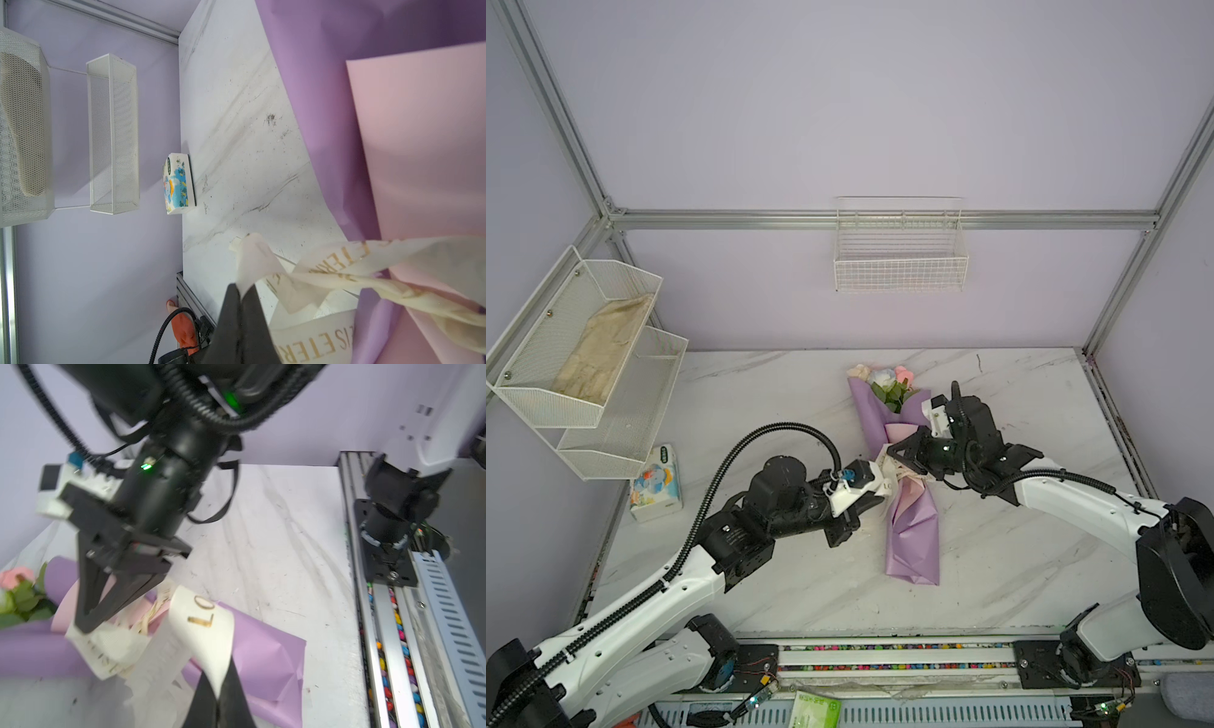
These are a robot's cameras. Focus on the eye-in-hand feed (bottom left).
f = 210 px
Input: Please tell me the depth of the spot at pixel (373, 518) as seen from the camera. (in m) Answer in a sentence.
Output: From the lens, the spot at pixel (373, 518) is about 0.394 m away.
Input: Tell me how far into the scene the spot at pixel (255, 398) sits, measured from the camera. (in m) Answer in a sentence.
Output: Along the camera's viewing axis, the spot at pixel (255, 398) is 0.128 m out.
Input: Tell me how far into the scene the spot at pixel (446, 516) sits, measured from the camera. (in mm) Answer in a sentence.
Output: The camera is separated from the spot at pixel (446, 516) by 455 mm.
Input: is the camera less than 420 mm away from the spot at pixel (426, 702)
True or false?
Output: true
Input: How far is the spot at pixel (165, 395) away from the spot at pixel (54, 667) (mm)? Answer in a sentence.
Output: The 3D distance between the spot at pixel (165, 395) and the spot at pixel (54, 667) comes to 298 mm.
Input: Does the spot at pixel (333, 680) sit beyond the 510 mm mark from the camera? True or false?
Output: false
